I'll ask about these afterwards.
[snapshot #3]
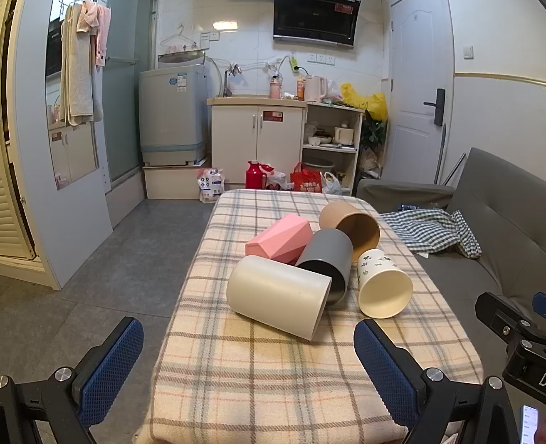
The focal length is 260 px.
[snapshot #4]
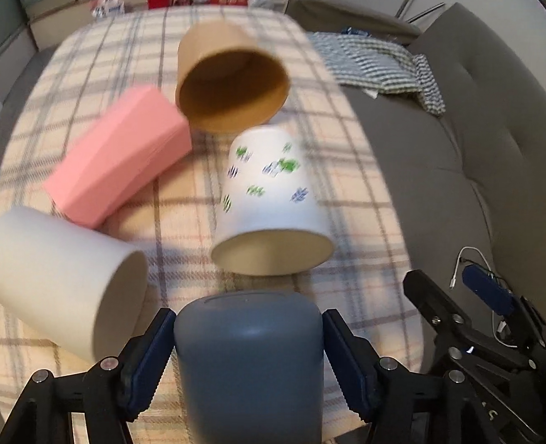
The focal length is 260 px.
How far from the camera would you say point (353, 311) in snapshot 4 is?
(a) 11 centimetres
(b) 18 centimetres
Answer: b
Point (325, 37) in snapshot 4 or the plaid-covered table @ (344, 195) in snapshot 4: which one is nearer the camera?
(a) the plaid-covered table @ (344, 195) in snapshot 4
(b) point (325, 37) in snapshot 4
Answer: a
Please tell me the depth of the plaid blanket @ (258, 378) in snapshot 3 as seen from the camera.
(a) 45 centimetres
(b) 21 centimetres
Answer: b
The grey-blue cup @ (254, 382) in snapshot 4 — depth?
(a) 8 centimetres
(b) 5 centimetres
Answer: a
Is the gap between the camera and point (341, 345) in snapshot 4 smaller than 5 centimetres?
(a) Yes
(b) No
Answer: b
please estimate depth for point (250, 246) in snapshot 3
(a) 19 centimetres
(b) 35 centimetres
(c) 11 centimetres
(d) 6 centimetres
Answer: b
